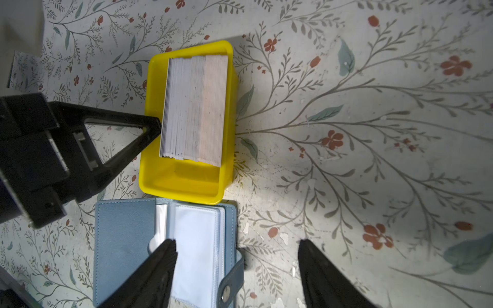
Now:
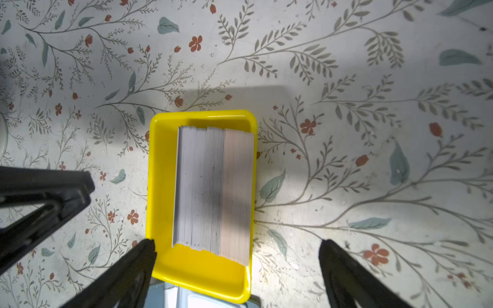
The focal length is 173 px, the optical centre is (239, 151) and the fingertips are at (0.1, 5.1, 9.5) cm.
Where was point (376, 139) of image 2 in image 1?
[326, 41]
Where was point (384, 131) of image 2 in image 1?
[331, 33]
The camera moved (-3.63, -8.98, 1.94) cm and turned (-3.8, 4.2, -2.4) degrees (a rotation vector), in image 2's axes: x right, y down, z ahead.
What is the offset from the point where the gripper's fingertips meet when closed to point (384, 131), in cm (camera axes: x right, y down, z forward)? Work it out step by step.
Same point in image 1: (331, 33)
Lens distortion: small, but non-square pixels can throw off triangulation
Depth ≈ 13.2 cm
Right of the camera = (x − centre x) × depth ÷ focal length = (384 − 239) × 13.2 ÷ 173 = 11.1 cm
Down from the camera = (y − centre y) × depth ÷ focal length = (131 − 151) × 13.2 ÷ 173 = -1.5 cm
From the fingertips = (right, down, depth) − fingertips = (11.1, -1.5, 13.2) − (0.1, 5.1, 9.5) = (11.0, -6.6, 3.7) cm
Between the fingers? no
